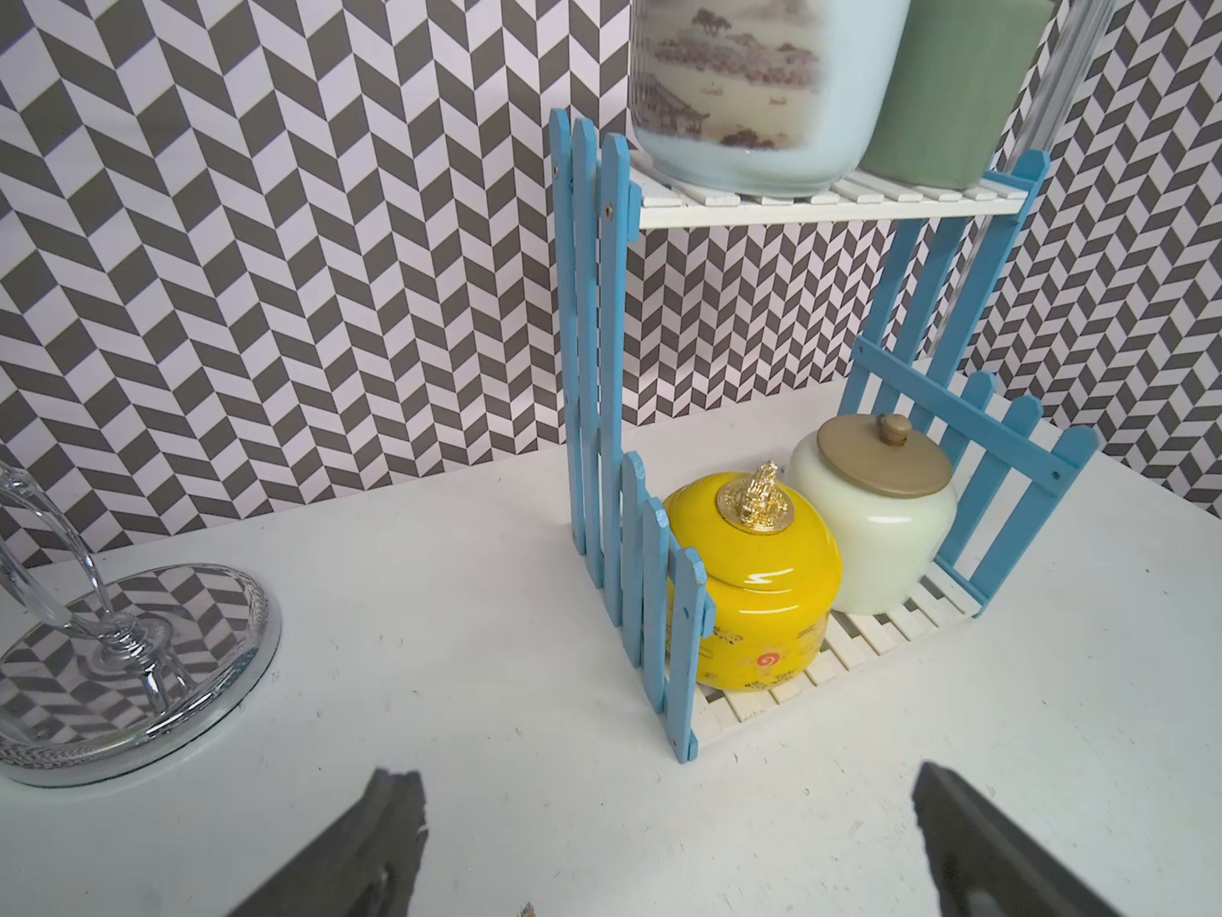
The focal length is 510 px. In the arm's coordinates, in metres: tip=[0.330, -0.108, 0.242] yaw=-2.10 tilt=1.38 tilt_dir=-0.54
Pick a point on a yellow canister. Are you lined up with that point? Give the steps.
Yellow canister: at (748, 523)
Where the gripper would land if lowered straight down: below the image
Offset right in the image ~ 0.072 m
Offset up in the image ~ 0.192 m
Image right, in the arm's axes = (cos(yaw), sin(yaw)) = (cos(-2.10), sin(-2.10)) = (-0.505, -0.863)
Image up, in the arm's axes = (-sin(yaw), cos(yaw)) = (0.863, -0.505)
Move = offset right * image right + offset up * image up = 0.072 * (-0.505, -0.863) + 0.192 * (0.863, -0.505) = (0.129, -0.159) m
New position = tip + move = (0.330, -0.108) + (0.129, -0.159) = (0.459, -0.267) m
Distance to move = sqrt(0.129**2 + (-0.159)**2) = 0.205 m
Lined up (within 0.02 m)? 0.205 >= 0.02, so no
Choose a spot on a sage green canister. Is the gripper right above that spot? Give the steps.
Sage green canister: at (968, 46)
Where the gripper would land if lowered straight down: below the image
Offset right in the image ~ 0.169 m
Offset up in the image ~ 0.314 m
Image right, in the arm's axes = (cos(yaw), sin(yaw)) = (cos(-2.10), sin(-2.10)) = (-0.505, -0.863)
Image up, in the arm's axes = (-sin(yaw), cos(yaw)) = (0.863, -0.505)
Move = offset right * image right + offset up * image up = 0.169 * (-0.505, -0.863) + 0.314 * (0.863, -0.505) = (0.186, -0.304) m
New position = tip + move = (0.330, -0.108) + (0.186, -0.304) = (0.516, -0.412) m
Distance to move = sqrt(0.186**2 + (-0.304)**2) = 0.356 m
Lined up (within 0.02 m)? 0.356 >= 0.02, so no
